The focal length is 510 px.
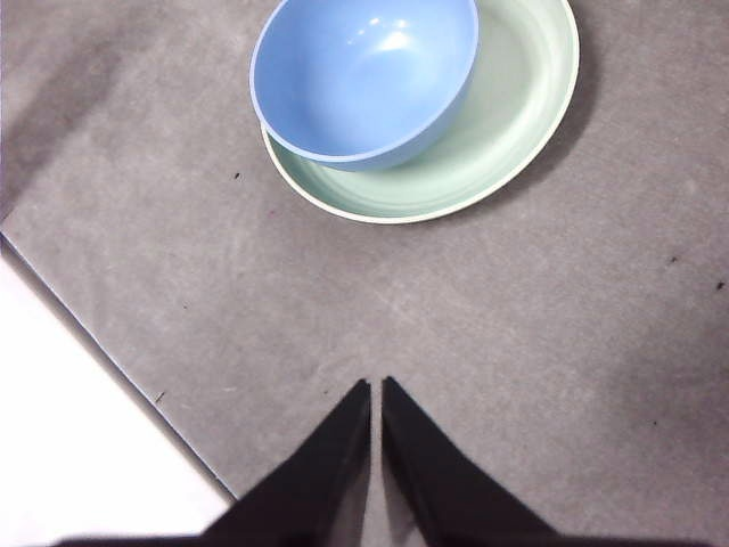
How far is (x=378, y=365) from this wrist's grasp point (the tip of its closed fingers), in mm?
180

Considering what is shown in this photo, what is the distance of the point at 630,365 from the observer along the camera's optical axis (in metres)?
0.264

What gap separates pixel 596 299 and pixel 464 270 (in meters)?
0.073

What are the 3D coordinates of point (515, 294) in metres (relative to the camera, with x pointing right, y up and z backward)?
(0.080, -0.013, -0.290)

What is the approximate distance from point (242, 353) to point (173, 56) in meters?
0.257

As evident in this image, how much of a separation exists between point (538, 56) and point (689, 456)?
0.782 ft

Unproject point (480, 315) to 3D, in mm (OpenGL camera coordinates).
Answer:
(61, -25, -292)

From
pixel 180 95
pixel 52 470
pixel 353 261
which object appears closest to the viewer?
pixel 353 261

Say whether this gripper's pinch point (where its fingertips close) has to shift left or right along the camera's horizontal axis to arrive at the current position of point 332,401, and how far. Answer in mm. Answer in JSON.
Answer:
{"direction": "left", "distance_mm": 26}

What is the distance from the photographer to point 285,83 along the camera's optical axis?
330 mm

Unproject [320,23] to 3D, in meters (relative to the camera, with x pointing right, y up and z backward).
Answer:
(-0.035, 0.164, -0.339)

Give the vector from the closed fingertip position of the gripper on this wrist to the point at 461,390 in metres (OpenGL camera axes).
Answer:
(0.048, -0.036, -0.161)

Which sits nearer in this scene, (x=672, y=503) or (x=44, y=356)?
(x=672, y=503)

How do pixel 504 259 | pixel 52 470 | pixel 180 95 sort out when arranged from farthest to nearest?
pixel 180 95 > pixel 52 470 > pixel 504 259

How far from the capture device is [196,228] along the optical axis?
366 mm

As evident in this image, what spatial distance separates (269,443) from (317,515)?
0.253 metres

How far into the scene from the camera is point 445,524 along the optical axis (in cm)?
6.7

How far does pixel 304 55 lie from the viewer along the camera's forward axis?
34.1 centimetres

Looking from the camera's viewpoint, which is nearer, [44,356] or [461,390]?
[461,390]

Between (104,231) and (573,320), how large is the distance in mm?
335

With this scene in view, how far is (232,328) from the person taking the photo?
336mm

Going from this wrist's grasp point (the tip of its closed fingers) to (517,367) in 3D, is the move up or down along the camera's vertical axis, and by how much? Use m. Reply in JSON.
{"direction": "down", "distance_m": 0.022}

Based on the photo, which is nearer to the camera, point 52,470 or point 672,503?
point 672,503

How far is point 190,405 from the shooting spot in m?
0.329

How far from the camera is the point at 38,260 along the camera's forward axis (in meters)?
0.401

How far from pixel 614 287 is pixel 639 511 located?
11.0cm

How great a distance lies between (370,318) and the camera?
311 millimetres
